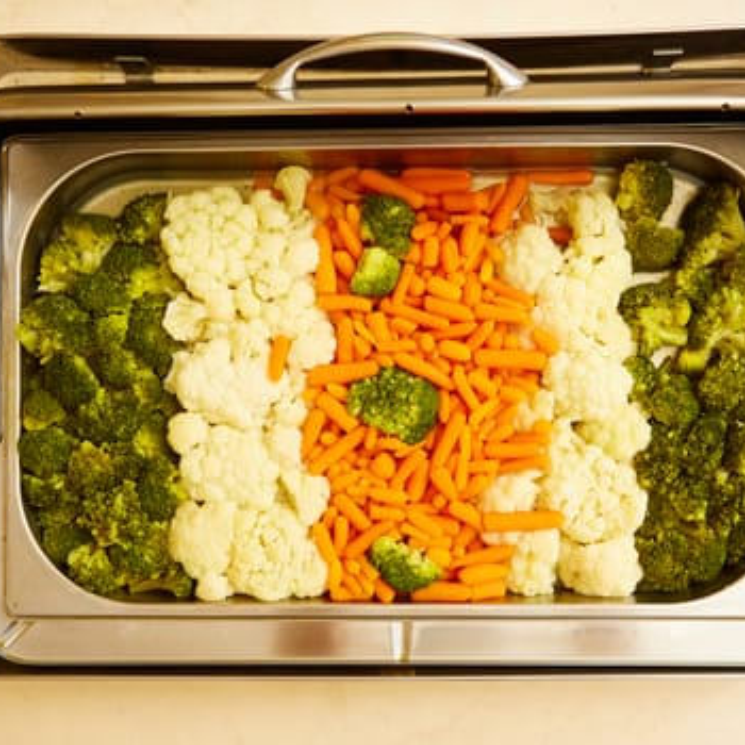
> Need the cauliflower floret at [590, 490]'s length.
85 millimeters
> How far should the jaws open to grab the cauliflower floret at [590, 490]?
54 millimeters
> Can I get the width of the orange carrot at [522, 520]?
11 millimeters
